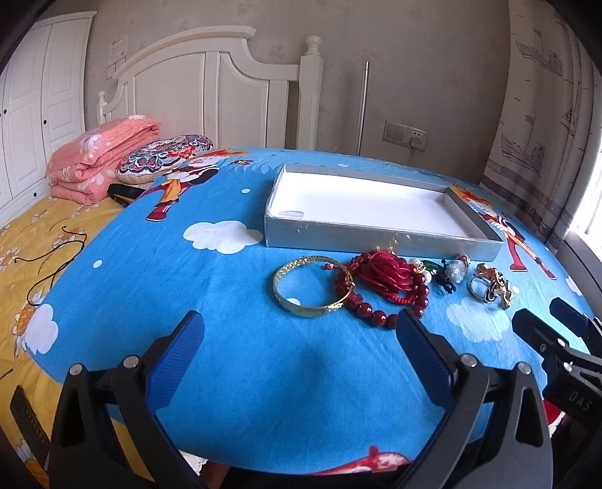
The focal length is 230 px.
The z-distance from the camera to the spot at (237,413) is 10.1 centimeters.
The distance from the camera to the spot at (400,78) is 63.4 centimeters.
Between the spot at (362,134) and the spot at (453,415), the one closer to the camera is the spot at (453,415).
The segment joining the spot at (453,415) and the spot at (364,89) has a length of 85.5 centimeters.
